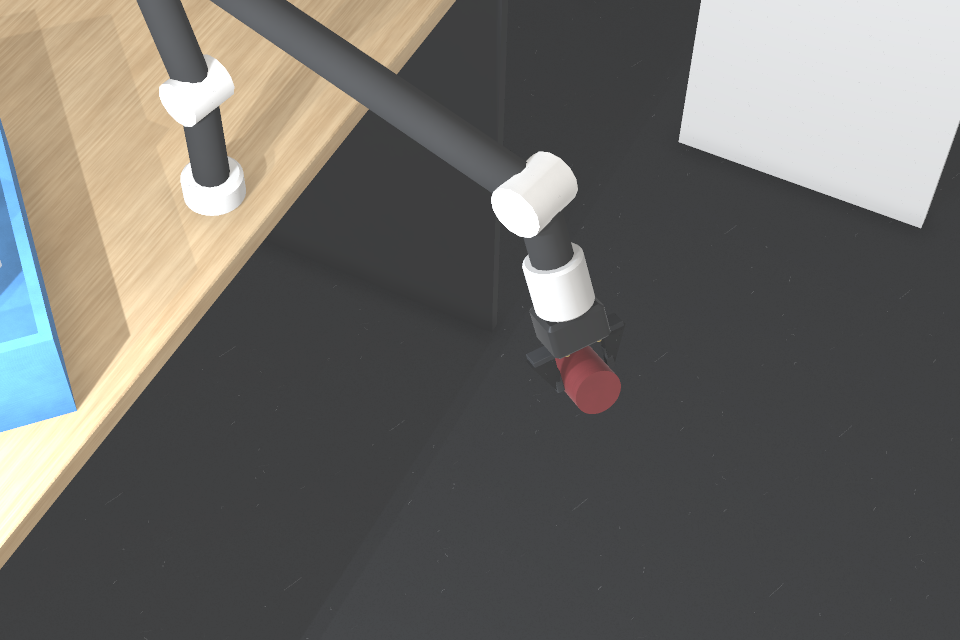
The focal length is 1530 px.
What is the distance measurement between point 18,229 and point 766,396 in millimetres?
1483

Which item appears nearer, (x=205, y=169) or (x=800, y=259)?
(x=205, y=169)

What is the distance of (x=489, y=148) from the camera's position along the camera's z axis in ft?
4.52

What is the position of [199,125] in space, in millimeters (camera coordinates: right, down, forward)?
(-301, -208, 1643)

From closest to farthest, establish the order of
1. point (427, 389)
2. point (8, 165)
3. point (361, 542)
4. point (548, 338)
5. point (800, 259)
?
point (548, 338), point (8, 165), point (361, 542), point (427, 389), point (800, 259)

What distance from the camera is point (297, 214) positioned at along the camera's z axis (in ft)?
9.07

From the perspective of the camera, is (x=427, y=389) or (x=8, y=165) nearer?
(x=8, y=165)

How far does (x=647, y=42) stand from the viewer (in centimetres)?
323.2

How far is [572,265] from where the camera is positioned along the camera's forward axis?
4.600 ft

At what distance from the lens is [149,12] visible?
1.55 m

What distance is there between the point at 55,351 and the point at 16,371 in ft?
0.14

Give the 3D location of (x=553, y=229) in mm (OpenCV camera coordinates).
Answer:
(66, -82, 1381)

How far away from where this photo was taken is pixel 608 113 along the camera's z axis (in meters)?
3.10

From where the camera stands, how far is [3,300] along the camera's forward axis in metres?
1.65

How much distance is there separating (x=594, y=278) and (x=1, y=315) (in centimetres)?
138.9

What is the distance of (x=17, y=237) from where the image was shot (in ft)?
5.10

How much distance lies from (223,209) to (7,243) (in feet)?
0.79
